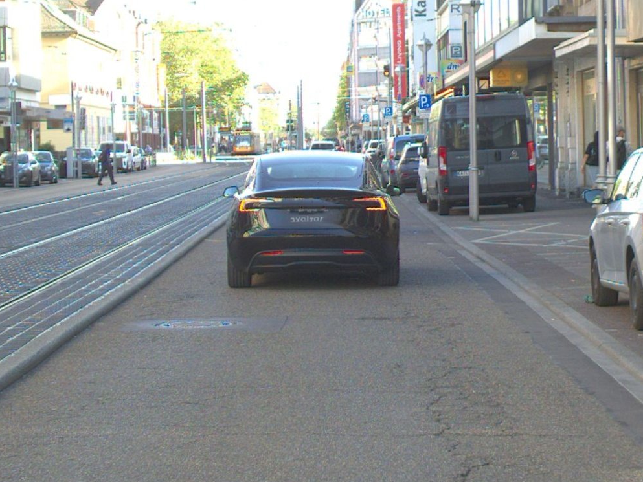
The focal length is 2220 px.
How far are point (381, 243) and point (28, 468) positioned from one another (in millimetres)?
11934

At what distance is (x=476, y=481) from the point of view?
33.8 feet

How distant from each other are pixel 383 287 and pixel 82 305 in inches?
145

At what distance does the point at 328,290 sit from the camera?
23.2 meters

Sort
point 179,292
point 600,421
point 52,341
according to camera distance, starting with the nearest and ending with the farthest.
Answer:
point 600,421
point 52,341
point 179,292

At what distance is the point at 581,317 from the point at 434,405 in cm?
630

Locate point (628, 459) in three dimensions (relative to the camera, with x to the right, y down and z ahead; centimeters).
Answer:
(152, 108, 1098)

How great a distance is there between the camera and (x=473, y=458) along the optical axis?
11.0 m

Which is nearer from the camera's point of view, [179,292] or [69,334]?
[69,334]

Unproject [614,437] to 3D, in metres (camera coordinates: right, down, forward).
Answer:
(1.57, 1.04, 11.84)

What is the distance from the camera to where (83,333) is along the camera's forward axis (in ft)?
56.5

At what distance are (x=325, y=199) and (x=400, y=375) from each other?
771 centimetres

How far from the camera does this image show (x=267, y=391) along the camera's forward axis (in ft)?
45.8

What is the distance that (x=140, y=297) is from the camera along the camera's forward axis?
21.5m

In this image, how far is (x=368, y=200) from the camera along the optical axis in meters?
22.5

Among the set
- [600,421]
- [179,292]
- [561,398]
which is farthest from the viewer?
[179,292]

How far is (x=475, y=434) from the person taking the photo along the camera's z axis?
1188cm

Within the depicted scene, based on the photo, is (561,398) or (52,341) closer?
(561,398)

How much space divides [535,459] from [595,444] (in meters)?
0.73

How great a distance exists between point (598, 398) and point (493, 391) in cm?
74

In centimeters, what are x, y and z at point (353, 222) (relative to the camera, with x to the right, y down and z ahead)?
(33, -19, 2262)

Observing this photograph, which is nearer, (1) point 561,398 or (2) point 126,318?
(1) point 561,398

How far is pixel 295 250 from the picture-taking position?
73.9 ft
